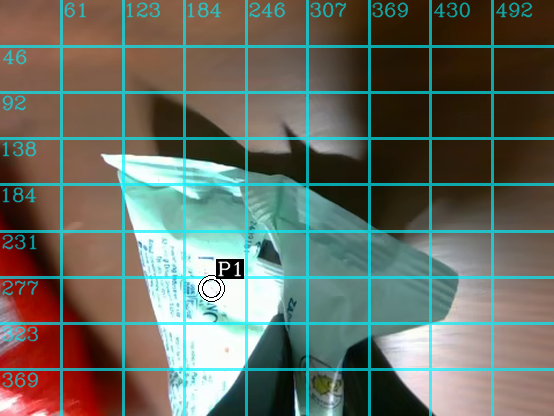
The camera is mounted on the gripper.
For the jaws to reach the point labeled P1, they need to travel 1 in left, 1 in up and 0 in forward.
